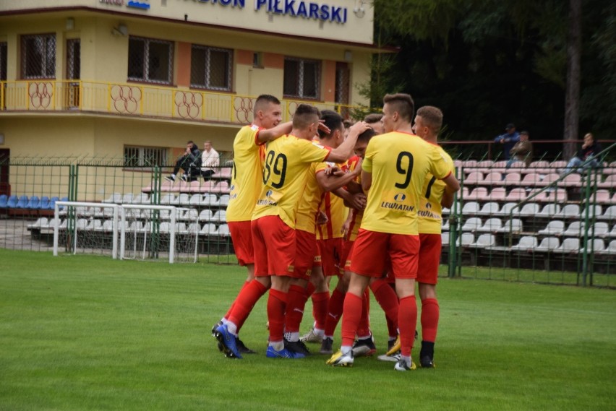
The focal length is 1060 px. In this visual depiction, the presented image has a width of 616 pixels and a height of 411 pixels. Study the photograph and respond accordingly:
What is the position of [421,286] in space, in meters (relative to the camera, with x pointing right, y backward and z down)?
(0.92, -8.60, 0.66)

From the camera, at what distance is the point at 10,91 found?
34594 millimetres

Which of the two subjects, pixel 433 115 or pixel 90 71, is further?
pixel 90 71

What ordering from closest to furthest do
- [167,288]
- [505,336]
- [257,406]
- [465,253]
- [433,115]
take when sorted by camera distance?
[257,406] < [433,115] < [505,336] < [167,288] < [465,253]

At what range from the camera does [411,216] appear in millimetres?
8250

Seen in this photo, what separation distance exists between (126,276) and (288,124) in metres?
8.42

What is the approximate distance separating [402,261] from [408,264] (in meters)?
0.06

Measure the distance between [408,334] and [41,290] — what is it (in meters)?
6.92

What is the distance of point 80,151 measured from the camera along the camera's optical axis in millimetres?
33594

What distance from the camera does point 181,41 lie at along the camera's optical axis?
35188 millimetres

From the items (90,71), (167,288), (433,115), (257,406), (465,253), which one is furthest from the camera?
(90,71)

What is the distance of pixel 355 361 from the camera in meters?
8.64

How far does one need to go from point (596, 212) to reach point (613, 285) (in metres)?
2.23

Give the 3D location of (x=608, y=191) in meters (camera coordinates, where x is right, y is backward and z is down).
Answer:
(5.79, -20.34, -0.28)

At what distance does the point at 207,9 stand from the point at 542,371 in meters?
28.1

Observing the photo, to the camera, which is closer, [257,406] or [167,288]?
[257,406]

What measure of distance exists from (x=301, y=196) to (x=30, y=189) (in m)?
23.2

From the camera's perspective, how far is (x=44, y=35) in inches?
1363

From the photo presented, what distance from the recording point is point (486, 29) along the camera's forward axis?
117ft

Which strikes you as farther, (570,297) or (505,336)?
(570,297)

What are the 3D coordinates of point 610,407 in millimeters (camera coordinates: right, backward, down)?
(1966, -6863, 1311)

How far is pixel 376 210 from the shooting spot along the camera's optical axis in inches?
324

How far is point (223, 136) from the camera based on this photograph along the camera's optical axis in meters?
36.8
